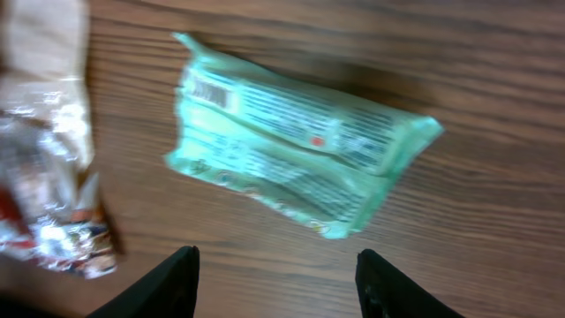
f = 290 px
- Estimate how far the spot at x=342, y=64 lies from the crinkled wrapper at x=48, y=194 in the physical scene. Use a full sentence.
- A string stretched from the crinkled wrapper at x=48, y=194 to the spot at x=342, y=64 would measure 9in.
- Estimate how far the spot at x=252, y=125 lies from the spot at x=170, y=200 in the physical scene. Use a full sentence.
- A string stretched from the spot at x=170, y=200 to the spot at x=252, y=125 would measure 4in.
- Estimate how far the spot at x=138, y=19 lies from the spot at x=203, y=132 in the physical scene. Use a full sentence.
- A string stretched from the spot at x=203, y=132 to the spot at x=138, y=19 would measure 3in.
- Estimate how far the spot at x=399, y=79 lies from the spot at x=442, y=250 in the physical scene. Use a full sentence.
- A string stretched from the spot at x=442, y=250 to the spot at x=399, y=79 would measure 4in.
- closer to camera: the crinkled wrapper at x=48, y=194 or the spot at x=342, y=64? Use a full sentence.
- Between the crinkled wrapper at x=48, y=194 and the spot at x=342, y=64, the lens is nearest to the spot at x=342, y=64.
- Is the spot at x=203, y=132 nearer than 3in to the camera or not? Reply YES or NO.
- NO
